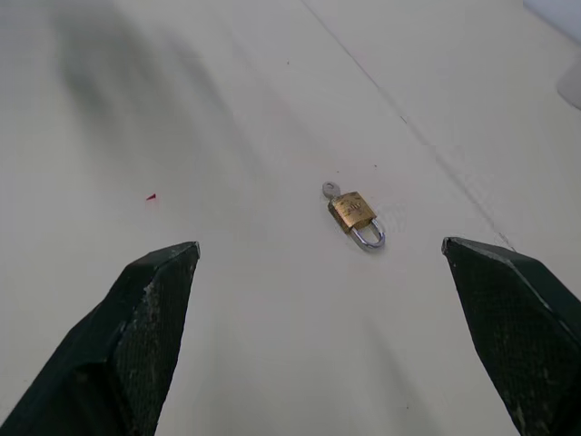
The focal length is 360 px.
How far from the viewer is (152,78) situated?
0.854 ft

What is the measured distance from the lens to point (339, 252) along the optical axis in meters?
0.207

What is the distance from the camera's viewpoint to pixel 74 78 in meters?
0.243

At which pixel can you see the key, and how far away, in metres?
[329,190], 0.233 metres

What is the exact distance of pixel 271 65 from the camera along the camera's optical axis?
0.300 metres

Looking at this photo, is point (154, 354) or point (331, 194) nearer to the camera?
point (154, 354)

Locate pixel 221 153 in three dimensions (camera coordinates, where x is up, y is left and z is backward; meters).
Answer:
(0.042, 0.042, -0.233)

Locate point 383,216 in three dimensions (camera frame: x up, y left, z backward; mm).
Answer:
(1, -63, -229)

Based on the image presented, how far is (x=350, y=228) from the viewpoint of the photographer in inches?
8.47

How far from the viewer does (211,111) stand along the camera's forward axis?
0.831 ft

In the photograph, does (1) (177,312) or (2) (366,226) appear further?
(2) (366,226)

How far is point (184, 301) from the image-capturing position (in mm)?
91

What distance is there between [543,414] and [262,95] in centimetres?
25.6

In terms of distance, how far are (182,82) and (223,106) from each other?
0.125 feet

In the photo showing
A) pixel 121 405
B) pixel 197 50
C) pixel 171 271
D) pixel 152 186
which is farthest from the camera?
pixel 197 50

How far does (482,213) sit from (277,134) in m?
0.156

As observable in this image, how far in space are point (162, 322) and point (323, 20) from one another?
37.5cm

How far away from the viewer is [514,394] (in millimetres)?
71
